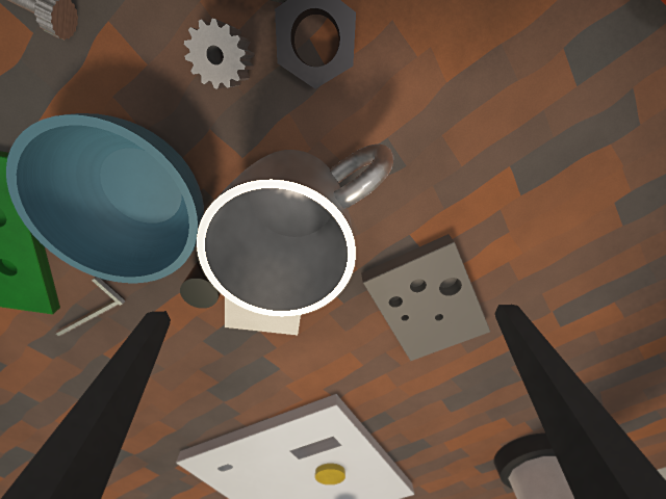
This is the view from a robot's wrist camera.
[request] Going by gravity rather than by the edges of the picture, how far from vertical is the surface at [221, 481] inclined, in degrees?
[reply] 90
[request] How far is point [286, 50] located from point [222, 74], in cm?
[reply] 3.5
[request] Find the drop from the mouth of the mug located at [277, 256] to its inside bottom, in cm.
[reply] 7.6
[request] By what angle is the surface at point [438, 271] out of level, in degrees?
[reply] 0
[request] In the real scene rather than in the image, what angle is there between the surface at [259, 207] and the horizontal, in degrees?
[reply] 1
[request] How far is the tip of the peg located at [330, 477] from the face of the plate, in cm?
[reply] 0.6
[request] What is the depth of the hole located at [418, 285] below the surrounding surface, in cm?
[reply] 0.7
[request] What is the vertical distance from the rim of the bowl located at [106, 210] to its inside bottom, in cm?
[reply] 3.8
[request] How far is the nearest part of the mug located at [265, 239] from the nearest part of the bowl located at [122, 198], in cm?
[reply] 1.4
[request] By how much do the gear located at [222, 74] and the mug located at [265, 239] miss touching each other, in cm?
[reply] 3.8
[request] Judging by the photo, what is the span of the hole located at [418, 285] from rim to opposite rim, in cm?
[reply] 1.2
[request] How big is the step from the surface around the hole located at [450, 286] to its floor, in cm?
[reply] 1.0
